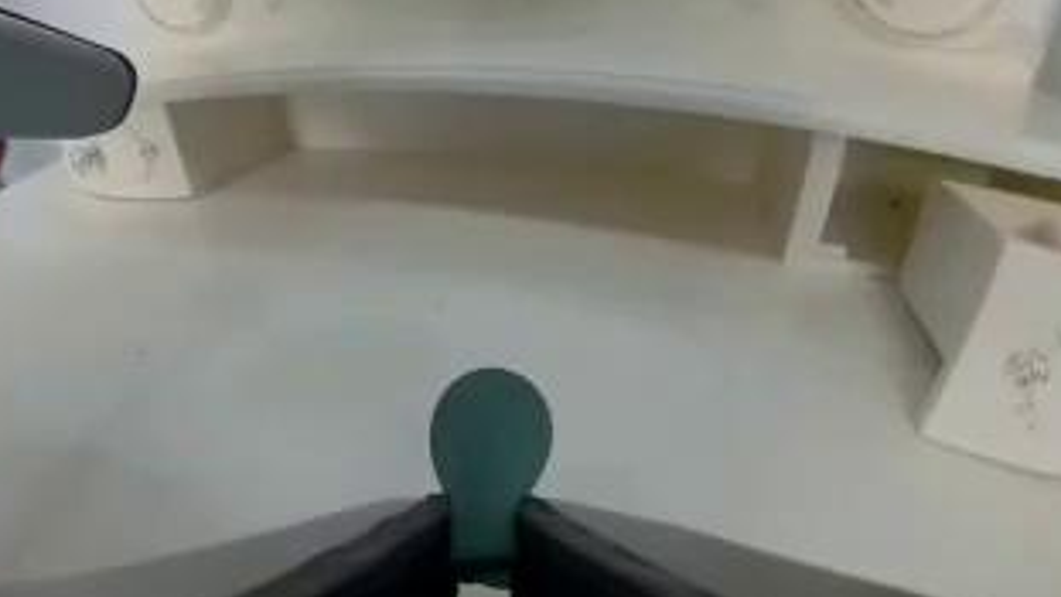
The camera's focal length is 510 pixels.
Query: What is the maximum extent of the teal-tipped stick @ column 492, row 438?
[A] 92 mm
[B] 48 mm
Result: B
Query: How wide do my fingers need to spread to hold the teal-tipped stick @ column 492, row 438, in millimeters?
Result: 22 mm.
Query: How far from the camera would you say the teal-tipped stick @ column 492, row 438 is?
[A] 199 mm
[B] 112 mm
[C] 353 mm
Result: B
